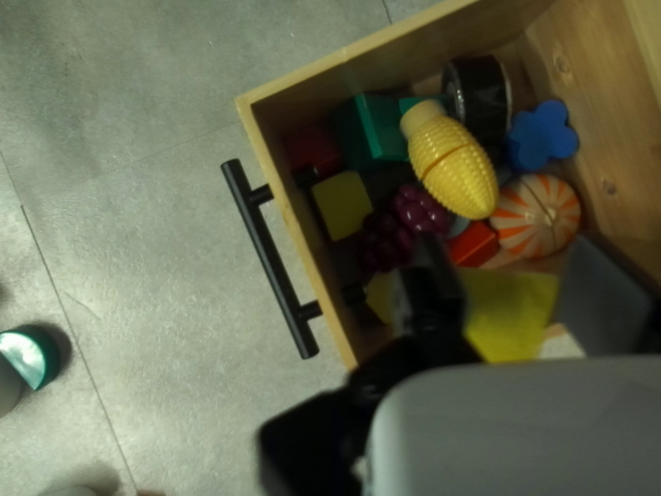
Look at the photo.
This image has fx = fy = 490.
quick check: the green faceted block located at column 26, row 345 or the drawer closer to cam? drawer
How far does the green faceted block located at column 26, row 345 sit from the drawer located at column 568, row 43? (in centimetres) A rough figure will do. 41
Estimate the physical length of the green faceted block located at column 26, row 345 from the picture. (in centimetres) A rough figure will do. 5
